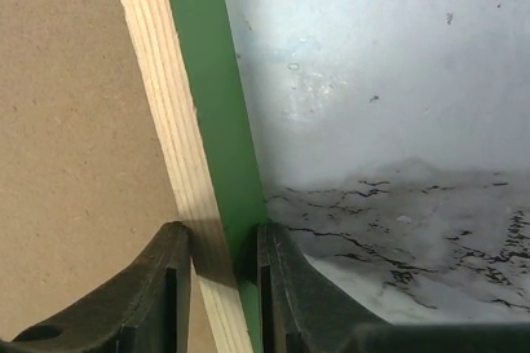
Determine how far the end effector tips are from the marble @ x=444, y=16. No need to be exact. Tell me briefly.
The fingertips are 83 mm from the marble @ x=444, y=16.
